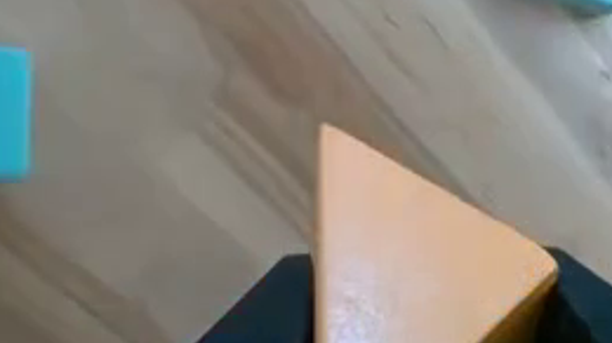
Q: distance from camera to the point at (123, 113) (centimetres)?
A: 23.1 cm.
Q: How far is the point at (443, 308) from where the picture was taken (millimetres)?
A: 87 mm.
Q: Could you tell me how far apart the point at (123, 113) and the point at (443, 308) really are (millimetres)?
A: 163 mm.
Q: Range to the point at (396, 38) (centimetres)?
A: 28.9 cm.
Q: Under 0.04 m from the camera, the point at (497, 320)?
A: No.
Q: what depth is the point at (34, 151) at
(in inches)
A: 8.5 in.
